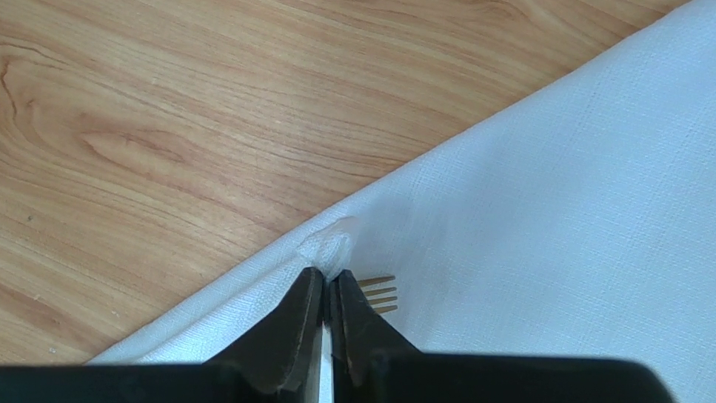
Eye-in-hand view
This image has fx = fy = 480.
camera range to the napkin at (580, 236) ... 0.163 m
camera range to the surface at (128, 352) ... 0.205 m
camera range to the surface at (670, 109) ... 0.152 m
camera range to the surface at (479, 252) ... 0.169 m
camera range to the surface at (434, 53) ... 0.161 m
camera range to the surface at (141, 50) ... 0.178 m
